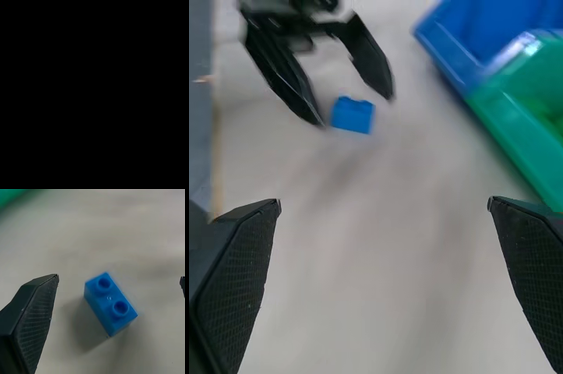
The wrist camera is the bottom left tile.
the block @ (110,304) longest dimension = 35 mm
